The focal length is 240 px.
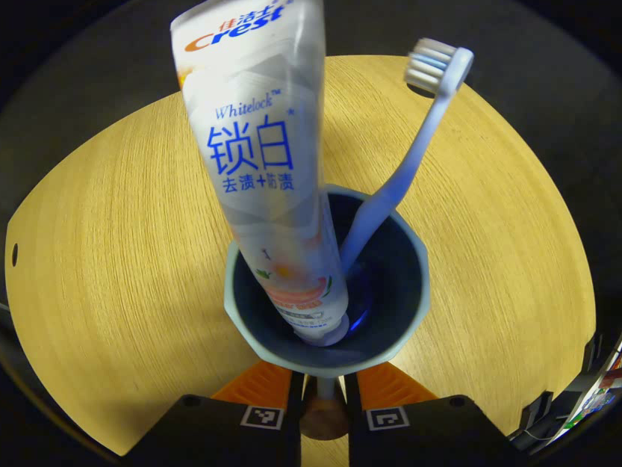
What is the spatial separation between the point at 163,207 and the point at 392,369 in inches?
9.17

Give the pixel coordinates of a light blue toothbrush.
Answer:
(414, 149)

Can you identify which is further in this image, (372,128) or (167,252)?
(372,128)

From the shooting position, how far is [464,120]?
0.778 ft

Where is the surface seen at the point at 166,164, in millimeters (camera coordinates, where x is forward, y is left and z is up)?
(214, 155, 85)

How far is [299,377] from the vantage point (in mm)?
86

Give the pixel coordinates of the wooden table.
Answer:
[107,268]

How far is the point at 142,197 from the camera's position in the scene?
0.664 ft

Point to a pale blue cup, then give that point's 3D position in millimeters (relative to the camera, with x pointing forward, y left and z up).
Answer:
(242, 321), at (73, 24, -33)

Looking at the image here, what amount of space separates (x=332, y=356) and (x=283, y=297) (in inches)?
1.47

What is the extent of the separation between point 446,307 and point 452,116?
0.267 meters

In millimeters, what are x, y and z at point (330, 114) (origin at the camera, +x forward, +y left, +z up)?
(231, -19, 148)

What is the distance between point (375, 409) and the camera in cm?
5.7

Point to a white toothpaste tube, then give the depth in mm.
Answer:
(264, 156), 49 mm

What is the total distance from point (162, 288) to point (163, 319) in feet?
0.101

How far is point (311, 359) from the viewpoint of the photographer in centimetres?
8.0

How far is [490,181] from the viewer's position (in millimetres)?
209

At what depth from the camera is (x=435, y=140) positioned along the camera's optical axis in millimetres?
222

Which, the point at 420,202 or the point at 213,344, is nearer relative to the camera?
the point at 213,344

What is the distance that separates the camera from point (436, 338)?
0.163 meters

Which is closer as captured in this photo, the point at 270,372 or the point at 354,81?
the point at 270,372
